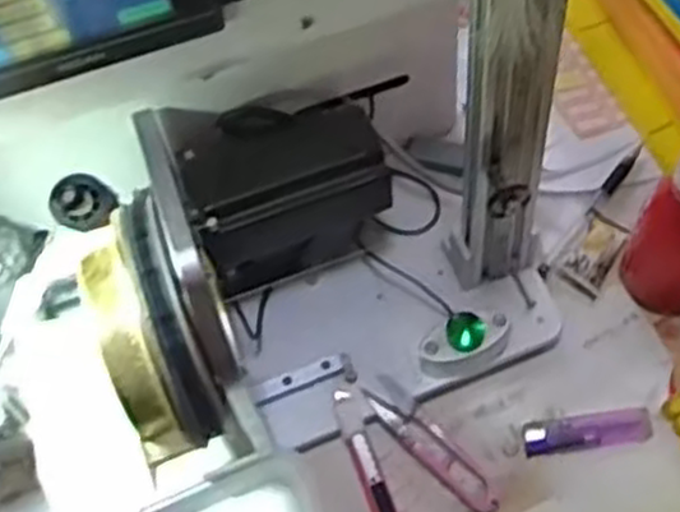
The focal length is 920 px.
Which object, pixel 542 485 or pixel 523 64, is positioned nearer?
pixel 523 64

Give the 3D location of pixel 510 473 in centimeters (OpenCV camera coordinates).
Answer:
(10.6, 13.3, 57.7)

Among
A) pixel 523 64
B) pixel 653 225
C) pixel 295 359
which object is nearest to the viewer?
pixel 523 64

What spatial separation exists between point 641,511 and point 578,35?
0.372 metres

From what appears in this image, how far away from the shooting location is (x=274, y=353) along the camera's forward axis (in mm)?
618

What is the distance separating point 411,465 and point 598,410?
0.123 m

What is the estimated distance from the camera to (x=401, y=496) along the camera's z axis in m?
0.574

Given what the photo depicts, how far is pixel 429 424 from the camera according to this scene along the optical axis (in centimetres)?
59.8

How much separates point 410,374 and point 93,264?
0.747 feet

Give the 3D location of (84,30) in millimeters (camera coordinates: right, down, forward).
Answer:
(-119, -106, 435)

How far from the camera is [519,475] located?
0.576m

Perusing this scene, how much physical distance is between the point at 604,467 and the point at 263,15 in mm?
340

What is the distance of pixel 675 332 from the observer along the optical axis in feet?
1.991

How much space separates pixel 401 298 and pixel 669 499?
20.6cm

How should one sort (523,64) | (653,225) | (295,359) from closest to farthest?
(523,64)
(653,225)
(295,359)

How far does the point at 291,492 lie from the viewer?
58.6 cm

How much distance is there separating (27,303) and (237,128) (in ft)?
0.537

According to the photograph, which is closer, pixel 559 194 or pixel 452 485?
pixel 452 485

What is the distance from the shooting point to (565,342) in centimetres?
60.9

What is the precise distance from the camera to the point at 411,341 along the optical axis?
604 mm

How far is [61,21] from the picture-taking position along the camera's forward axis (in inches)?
16.77

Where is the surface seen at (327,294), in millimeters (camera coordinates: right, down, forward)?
(-8, 25, 629)

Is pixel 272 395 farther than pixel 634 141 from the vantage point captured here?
No
